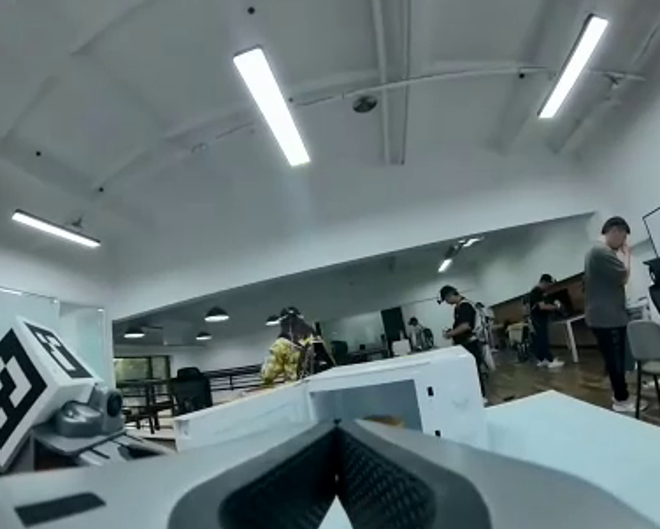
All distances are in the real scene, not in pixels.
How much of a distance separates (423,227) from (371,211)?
0.73 meters

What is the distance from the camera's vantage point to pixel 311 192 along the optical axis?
377.4 cm

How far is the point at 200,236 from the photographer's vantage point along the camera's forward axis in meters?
3.96

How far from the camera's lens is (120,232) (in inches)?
167.22

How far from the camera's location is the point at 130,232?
4.31 meters

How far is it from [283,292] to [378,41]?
406.2 cm

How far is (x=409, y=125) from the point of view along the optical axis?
3.13 meters

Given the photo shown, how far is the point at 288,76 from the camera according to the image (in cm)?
240.5

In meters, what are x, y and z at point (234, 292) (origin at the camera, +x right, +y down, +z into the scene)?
(-1.407, 0.402, 3.759)

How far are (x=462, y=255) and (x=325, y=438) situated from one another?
591.4 centimetres

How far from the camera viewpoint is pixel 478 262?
5.19 m

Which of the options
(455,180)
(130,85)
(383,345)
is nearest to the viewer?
(130,85)

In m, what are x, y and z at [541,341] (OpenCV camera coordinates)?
(3.525, 1.231, 3.585)

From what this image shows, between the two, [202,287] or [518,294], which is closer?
[202,287]

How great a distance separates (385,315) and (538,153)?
381.9 cm

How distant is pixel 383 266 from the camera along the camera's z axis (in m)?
5.33

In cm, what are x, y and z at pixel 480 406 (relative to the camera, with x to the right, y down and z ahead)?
(31.4, 29.3, 46.2)

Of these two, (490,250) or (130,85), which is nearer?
(130,85)

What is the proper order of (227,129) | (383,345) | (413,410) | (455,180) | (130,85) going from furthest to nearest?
(383,345), (455,180), (227,129), (130,85), (413,410)

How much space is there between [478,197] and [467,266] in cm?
231.8

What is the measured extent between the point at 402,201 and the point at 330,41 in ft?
6.87

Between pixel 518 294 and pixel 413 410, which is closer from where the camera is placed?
pixel 413 410

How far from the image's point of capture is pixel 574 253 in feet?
11.04
